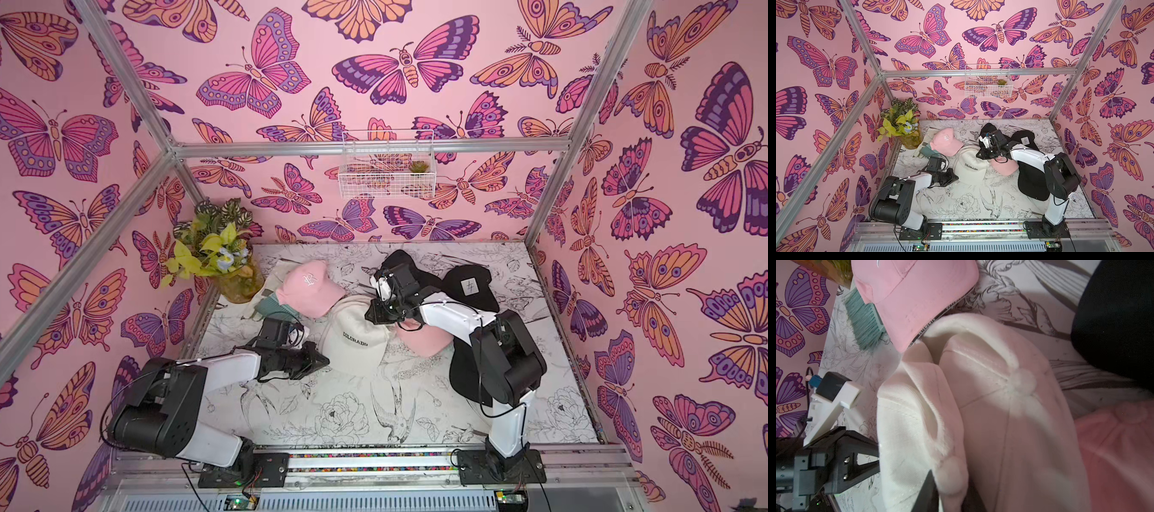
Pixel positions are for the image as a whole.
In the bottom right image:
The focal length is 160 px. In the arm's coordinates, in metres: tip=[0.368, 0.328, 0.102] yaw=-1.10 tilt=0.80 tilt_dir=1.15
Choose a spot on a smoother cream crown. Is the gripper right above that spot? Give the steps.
Smoother cream crown: pixel (1018, 432)
Where the gripper would land: (994, 448)
Gap right in the picture ≈ 0.038 m
Gap up in the picture ≈ 0.026 m
Picture right, in the arm's axes = (cos(yaw), sin(yaw)) = (cos(-1.10), sin(-1.10)) = (0.454, -0.891)
Picture up, in the arm's axes = (-sin(yaw), cos(yaw)) = (0.891, 0.454)
Move = gap right · picture right + gap up · picture up = 0.038 · (0.454, -0.891) + 0.026 · (0.891, 0.454) = (0.040, -0.022) m
New position = tip + move = (0.368, 0.328) + (0.040, -0.022) = (0.408, 0.306) m
Length of the move = √(0.040² + (-0.022)²) = 0.046 m
Lined up (within 0.02 m)? 0.046 ≥ 0.02, so no
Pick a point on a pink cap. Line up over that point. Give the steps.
Pink cap: pixel (917, 293)
Where the gripper would land: (994, 448)
Gap right in the picture ≈ -0.071 m
Gap up in the picture ≈ 0.167 m
Picture right, in the arm's axes = (cos(yaw), sin(yaw)) = (cos(-1.10), sin(-1.10)) = (0.454, -0.891)
Picture up, in the arm's axes = (-sin(yaw), cos(yaw)) = (0.891, 0.454)
Move = gap right · picture right + gap up · picture up = -0.071 · (0.454, -0.891) + 0.167 · (0.891, 0.454) = (0.117, 0.139) m
New position = tip + move = (0.368, 0.328) + (0.117, 0.139) = (0.485, 0.467) m
Length of the move = √(0.117² + 0.139²) = 0.182 m
Already lined up (within 0.02 m)? 0.182 ≥ 0.02, so no
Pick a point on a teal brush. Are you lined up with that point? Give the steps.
Teal brush: pixel (863, 317)
Where the gripper would land: (994, 448)
Gap right in the picture ≈ -0.233 m
Gap up in the picture ≈ 0.201 m
Picture right, in the arm's axes = (cos(yaw), sin(yaw)) = (cos(-1.10), sin(-1.10)) = (0.454, -0.891)
Picture up, in the arm's axes = (-sin(yaw), cos(yaw)) = (0.891, 0.454)
Move = gap right · picture right + gap up · picture up = -0.233 · (0.454, -0.891) + 0.201 · (0.891, 0.454) = (0.073, 0.299) m
New position = tip + move = (0.368, 0.328) + (0.073, 0.299) = (0.441, 0.627) m
Length of the move = √(0.073² + 0.299²) = 0.308 m
Lined up (within 0.02 m)? 0.308 ≥ 0.02, so no
